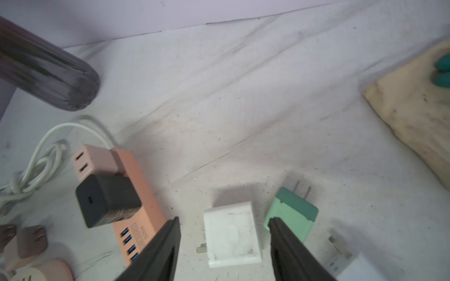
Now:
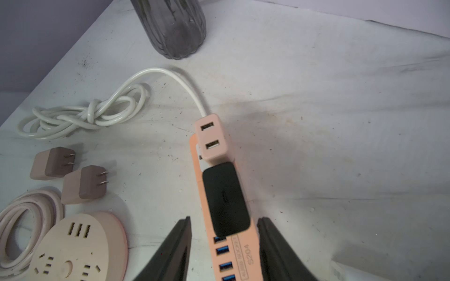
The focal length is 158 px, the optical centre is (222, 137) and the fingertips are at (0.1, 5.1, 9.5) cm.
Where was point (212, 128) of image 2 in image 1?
[83, 155]
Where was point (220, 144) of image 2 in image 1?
[88, 165]
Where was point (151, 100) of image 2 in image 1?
[69, 151]
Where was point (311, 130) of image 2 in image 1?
[185, 121]
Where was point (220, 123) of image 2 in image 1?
[94, 148]
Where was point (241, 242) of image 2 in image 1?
[138, 226]
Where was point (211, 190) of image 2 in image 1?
[81, 200]
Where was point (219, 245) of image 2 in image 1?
[125, 236]
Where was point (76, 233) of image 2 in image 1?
out of view
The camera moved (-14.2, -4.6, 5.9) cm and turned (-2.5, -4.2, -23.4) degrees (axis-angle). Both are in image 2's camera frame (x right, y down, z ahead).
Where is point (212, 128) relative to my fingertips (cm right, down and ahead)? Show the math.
In image 1: (83, 155)
Lens distortion: small
With the camera's turn undone = (83, 155) rotated by (2.5, 4.2, 23.4) degrees = (107, 96)
Disparity in x = 107 − 212 = -105 px
Pixels from centre = 107 − 222 = -115 px
Depth = (focal length × move right − pixels from centre × move ahead) ÷ disparity = (158 × (-14.2) − (-115) × 5.9) ÷ (-105) = (-2243.6 − (-678.5)) ÷ (-105) = -1565.1 ÷ (-105) = 14.9 cm
Right of the camera = (x − centre x) × depth ÷ focal length = (212 − 222) × 14.9 ÷ 158 = -0.9 cm
Down from the camera = (y − centre y) × depth ÷ focal length = (128 − 137) × 14.9 ÷ 158 = -0.8 cm
Offset = (right, down, depth) − fingertips = (-0.9, -0.8, 14.9) − (0.1, 5.1, 9.5) = (-1.0, -5.9, 5.4) cm
Would the fingertips close on that exact spot? no
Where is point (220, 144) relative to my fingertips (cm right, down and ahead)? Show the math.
In image 1: (88, 165)
Lens distortion: small
With the camera's turn undone = (88, 165) rotated by (2.5, 4.2, 23.4) degrees = (108, 107)
Disparity in x = 108 − 220 = -112 px
Pixels from centre = 108 − 222 = -114 px
Depth = (focal length × move right − pixels from centre × move ahead) ÷ disparity = (158 × (-14.2) − (-114) × 5.9) ÷ (-112) = (-2243.6 − (-672.6)) ÷ (-112) = -1571 ÷ (-112) = 14.0 cm
Right of the camera = (x − centre x) × depth ÷ focal length = (220 − 222) × 14.0 ÷ 158 = -0.2 cm
Down from the camera = (y − centre y) × depth ÷ focal length = (144 − 137) × 14.0 ÷ 158 = 0.6 cm
Offset = (right, down, depth) − fingertips = (-0.2, 0.6, 14.0) − (0.1, 5.1, 9.5) = (-0.3, -4.5, 4.5) cm
Would the fingertips close on that exact spot? no
